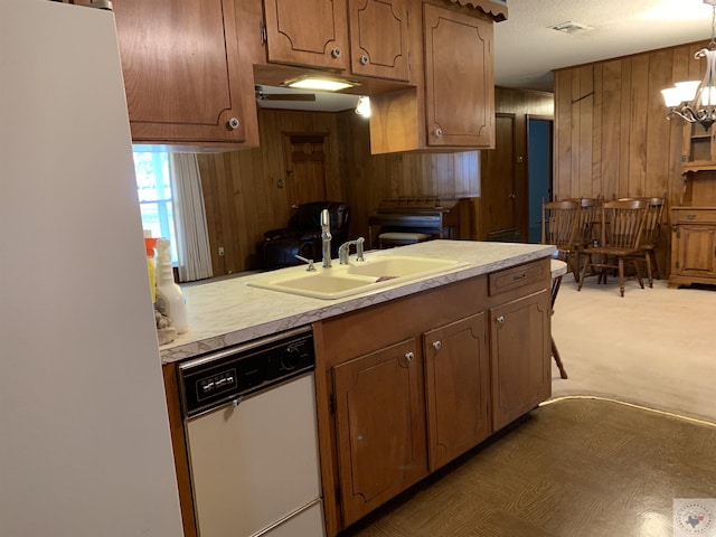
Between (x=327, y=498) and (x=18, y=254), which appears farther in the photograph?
(x=327, y=498)

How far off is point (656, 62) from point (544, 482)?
5.03 m

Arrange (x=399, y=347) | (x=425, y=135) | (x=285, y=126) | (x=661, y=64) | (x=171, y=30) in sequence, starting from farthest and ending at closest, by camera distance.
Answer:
(x=285, y=126)
(x=661, y=64)
(x=425, y=135)
(x=399, y=347)
(x=171, y=30)

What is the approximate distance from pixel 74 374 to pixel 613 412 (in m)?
2.58

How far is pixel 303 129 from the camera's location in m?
7.99

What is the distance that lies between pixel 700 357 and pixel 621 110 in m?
3.37

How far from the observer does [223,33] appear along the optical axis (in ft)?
5.33

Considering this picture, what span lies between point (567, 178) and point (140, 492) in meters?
6.19

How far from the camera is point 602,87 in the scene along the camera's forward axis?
5875 millimetres

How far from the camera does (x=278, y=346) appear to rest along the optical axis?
59.9 inches

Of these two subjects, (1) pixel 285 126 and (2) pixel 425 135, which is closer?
(2) pixel 425 135

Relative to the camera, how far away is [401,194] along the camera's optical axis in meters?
7.96

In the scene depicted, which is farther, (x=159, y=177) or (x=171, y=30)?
(x=159, y=177)

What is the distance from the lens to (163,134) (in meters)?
1.52

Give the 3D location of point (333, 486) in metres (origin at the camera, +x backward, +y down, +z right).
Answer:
(-1.72, 0.71, -0.08)

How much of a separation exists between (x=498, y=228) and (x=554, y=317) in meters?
3.04

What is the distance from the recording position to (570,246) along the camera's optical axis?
18.8 ft

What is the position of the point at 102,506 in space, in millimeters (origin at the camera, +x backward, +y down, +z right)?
(-1067, 481, -517)

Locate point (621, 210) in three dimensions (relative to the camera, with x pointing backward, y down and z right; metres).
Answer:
(-5.69, -0.62, 2.84)

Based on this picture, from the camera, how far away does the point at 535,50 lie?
5.21 m

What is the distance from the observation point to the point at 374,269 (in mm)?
2471

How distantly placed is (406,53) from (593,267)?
4623mm

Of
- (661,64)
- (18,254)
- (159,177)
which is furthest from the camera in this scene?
(159,177)
